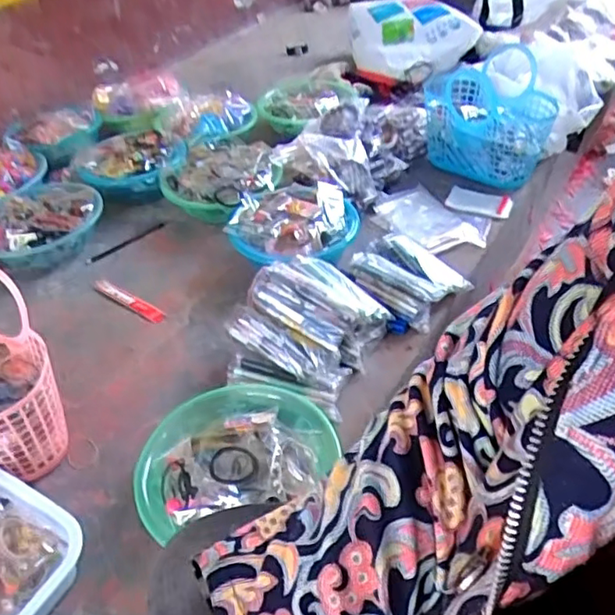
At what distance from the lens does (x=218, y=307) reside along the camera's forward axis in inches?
41.56

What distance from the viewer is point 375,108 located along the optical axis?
4.387 ft

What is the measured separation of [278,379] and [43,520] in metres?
0.34

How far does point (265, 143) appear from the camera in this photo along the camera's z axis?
1.32 meters

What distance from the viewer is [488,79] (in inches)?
52.61

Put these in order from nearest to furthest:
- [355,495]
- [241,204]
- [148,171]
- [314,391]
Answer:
[355,495] → [314,391] → [241,204] → [148,171]

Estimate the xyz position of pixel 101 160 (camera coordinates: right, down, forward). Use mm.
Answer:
(-451, -321, 1333)

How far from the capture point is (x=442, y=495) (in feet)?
1.16

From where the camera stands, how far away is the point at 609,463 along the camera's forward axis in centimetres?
16.9

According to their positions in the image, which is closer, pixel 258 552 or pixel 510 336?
pixel 510 336

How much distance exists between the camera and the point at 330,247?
103.9 centimetres

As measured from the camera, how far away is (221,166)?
4.081 ft

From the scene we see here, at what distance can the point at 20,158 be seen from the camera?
137.8 centimetres

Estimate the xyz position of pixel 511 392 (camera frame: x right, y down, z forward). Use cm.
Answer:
(10.9, 4.5, 32.5)

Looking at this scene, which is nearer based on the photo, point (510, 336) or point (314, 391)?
point (510, 336)

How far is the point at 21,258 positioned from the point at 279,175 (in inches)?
20.60

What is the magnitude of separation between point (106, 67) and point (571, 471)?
208.0cm

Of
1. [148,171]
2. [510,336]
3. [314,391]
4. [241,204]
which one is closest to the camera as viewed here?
[510,336]

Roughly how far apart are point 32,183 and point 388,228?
2.534 feet

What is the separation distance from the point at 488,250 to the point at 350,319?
0.40 metres

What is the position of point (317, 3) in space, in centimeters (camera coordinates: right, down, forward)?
(3.5, -109.5, 219.9)

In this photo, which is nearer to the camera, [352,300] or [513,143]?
[352,300]

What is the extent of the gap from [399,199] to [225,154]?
37.8 cm
